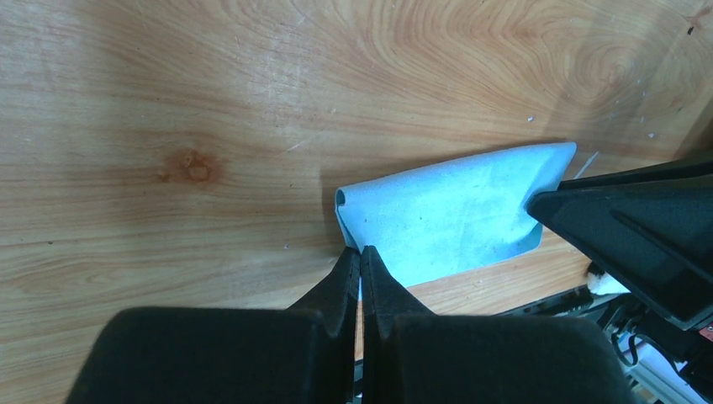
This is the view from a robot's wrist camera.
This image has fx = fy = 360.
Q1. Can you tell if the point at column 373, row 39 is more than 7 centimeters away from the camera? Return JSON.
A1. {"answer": true}

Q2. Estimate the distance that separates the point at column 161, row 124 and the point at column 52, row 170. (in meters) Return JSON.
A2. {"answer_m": 0.027}

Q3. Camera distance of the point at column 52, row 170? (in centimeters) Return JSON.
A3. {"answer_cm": 8.6}

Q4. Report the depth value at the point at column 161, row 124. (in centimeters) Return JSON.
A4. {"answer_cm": 9.3}

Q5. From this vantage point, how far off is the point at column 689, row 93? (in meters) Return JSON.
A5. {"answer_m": 0.234}

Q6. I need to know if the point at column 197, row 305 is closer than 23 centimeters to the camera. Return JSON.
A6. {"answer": true}

